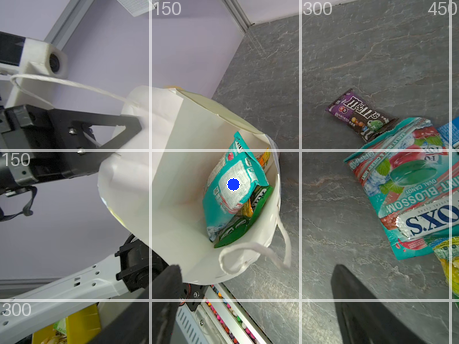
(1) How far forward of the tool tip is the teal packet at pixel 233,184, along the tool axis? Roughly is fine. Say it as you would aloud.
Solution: Nineteen centimetres.
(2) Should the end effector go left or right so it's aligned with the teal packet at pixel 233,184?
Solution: Left.
